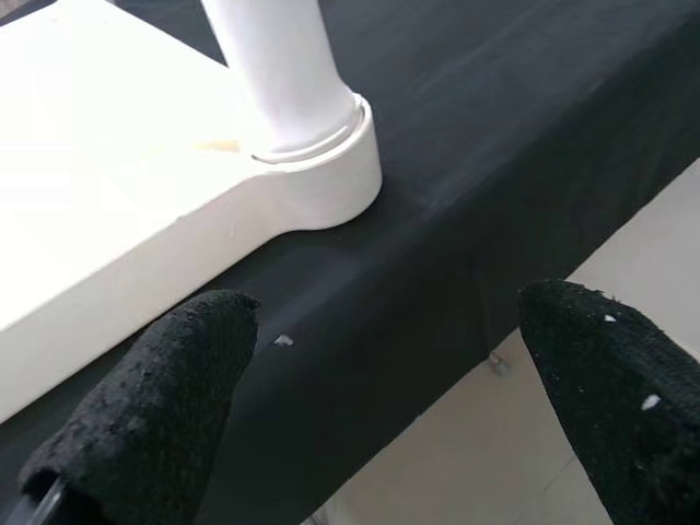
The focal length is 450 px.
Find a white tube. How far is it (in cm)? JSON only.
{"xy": [298, 106], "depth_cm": 18.5}
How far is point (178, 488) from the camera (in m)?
0.064
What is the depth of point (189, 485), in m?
0.066
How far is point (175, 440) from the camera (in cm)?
6.3
